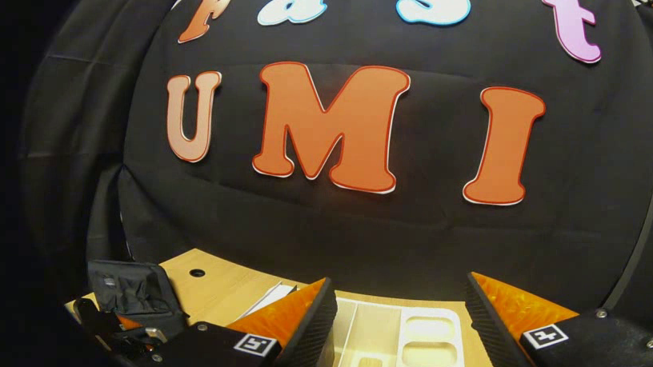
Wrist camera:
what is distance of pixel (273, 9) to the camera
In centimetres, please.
57.7 centimetres
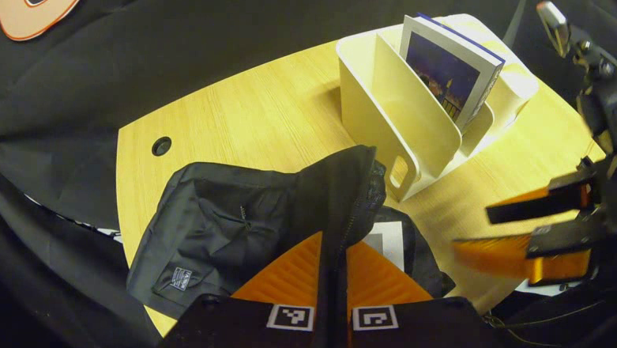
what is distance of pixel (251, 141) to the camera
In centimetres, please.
49.5 centimetres
